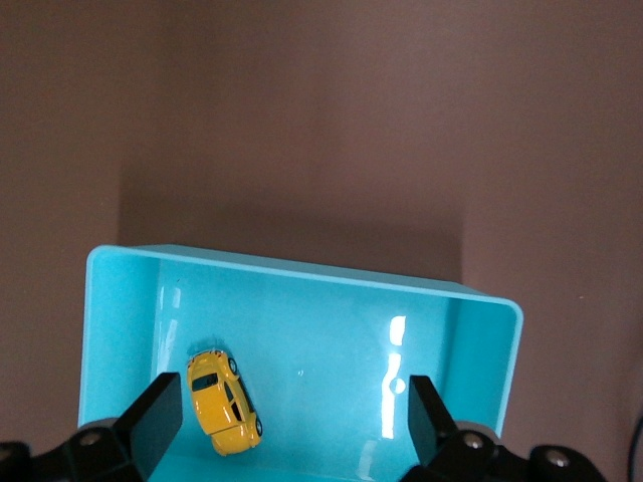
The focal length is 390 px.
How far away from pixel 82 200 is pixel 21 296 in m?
0.121

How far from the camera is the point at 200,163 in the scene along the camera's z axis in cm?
37.3

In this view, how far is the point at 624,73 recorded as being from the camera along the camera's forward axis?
355mm

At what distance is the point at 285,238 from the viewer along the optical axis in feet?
1.243

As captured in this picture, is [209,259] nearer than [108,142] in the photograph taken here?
Yes

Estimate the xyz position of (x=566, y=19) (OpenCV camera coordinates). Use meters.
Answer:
(0.221, -0.203, 0.351)

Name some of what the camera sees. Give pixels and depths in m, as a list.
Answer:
- bin [482,351]: 0.326 m
- car [223,401]: 0.360 m

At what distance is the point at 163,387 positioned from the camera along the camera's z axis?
135 mm

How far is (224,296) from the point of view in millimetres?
386

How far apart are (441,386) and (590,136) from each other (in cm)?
27.9

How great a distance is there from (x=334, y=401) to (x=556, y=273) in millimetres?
253

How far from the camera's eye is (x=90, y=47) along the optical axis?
0.365 m

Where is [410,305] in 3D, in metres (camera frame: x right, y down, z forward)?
(0.085, 0.062, 0.383)

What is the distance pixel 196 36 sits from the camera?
361mm

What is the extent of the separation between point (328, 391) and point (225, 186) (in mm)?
228

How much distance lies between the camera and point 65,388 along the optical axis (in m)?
0.402

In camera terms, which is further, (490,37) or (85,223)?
(85,223)

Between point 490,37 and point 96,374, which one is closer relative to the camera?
point 96,374
